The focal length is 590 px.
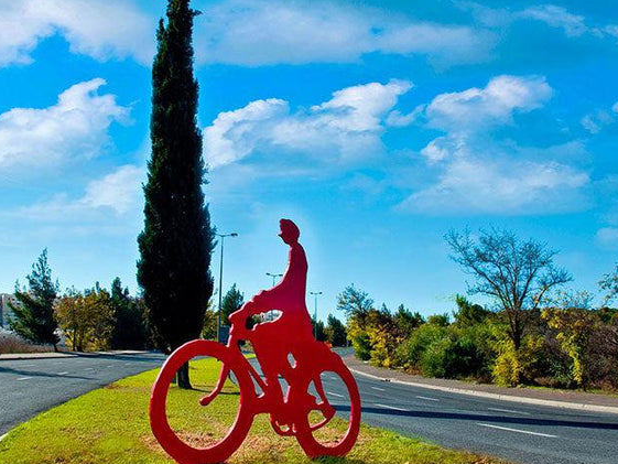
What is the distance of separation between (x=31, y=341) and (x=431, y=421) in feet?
184

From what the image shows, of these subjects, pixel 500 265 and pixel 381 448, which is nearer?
pixel 381 448

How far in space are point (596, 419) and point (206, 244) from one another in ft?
37.8

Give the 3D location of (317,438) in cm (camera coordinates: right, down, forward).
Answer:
(14, 317, 911)

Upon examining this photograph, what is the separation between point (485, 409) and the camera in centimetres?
1636

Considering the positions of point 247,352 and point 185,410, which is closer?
point 185,410

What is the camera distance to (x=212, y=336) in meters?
64.6

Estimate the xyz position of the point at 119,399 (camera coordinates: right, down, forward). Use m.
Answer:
(-4.25, 3.77, 13.52)

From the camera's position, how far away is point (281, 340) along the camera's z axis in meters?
7.45

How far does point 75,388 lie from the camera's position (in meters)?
17.8

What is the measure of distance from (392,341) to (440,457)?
3256cm

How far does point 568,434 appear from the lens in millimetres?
11231

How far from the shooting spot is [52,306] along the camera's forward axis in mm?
59294

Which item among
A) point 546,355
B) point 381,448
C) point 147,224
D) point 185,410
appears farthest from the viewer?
point 546,355

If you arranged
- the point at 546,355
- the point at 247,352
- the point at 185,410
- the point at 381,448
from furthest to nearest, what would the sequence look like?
1. the point at 247,352
2. the point at 546,355
3. the point at 185,410
4. the point at 381,448

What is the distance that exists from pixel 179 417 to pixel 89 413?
1610 mm

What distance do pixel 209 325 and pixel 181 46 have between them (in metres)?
57.7

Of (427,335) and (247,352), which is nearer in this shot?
(427,335)

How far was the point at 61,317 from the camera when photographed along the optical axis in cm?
5812

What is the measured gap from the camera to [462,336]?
30427 millimetres

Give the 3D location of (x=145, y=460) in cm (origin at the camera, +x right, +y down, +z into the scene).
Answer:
(-189, 266, 698)

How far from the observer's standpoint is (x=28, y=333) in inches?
2312

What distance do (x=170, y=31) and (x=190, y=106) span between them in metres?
2.50
